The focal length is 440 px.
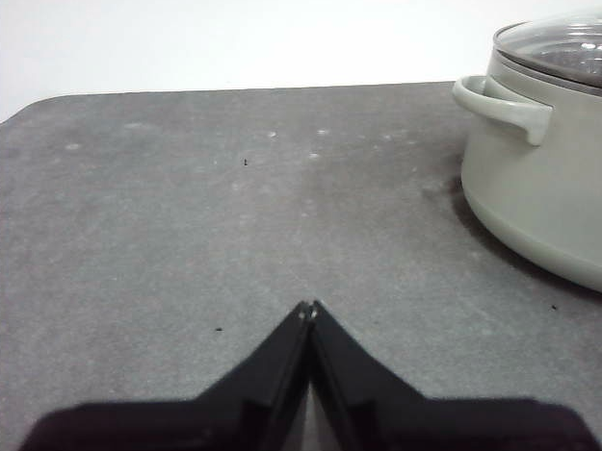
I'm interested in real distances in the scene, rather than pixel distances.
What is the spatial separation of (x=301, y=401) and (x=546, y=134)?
23.8 centimetres

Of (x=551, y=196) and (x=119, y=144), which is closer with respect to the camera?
(x=551, y=196)

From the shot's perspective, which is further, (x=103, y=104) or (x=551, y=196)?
(x=103, y=104)

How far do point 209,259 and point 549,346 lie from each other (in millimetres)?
239

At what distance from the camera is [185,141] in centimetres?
53.9

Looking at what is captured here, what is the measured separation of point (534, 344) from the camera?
26.3 cm

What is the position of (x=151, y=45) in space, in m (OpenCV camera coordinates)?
(-0.231, -0.280, 0.688)

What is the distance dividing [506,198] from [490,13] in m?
0.52

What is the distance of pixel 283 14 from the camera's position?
0.67 meters

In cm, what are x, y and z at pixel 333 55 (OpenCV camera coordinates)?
(5.3, -27.5, 70.8)

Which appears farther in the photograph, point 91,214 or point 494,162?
point 91,214

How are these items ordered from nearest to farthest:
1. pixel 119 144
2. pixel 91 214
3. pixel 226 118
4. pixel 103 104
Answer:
pixel 91 214 → pixel 119 144 → pixel 226 118 → pixel 103 104

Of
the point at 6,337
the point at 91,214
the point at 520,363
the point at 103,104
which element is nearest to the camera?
the point at 520,363

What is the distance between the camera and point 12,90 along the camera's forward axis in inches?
28.08

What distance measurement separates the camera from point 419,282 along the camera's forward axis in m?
0.31

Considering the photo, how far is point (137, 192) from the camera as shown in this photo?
434mm

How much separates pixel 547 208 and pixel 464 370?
0.12m

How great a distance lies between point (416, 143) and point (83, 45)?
0.53 m

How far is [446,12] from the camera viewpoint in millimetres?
681

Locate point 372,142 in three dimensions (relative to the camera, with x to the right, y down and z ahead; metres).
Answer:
(0.086, -0.100, 0.524)

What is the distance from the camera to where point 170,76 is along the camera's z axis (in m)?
0.71

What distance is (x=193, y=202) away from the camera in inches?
16.35

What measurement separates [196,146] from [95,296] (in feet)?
0.86
